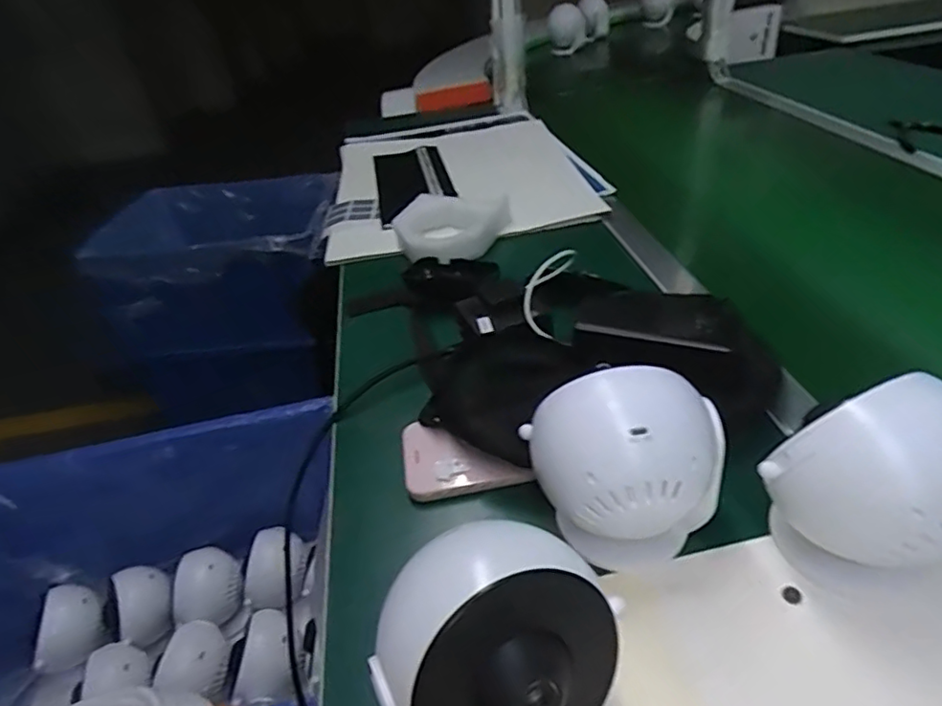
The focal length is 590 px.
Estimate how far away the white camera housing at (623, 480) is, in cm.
35.3
